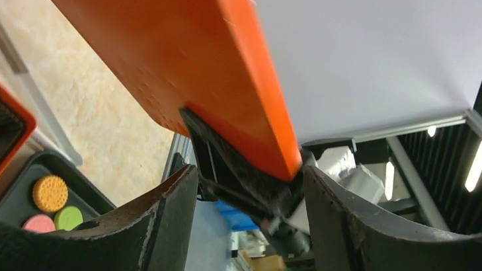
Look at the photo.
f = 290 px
In this wrist-cam shot, is the pink cookie at (40, 223) on the left or the right side of the fingers? Answer: Left.
How far into the scene is the pink cookie at (40, 223), counting from the camera? No need to be exact. Answer: ~36 cm.
Give the distance from the end effector fingertips to the orange compartmented box at (10, 120). No need to be exact. Answer: ~32 cm.
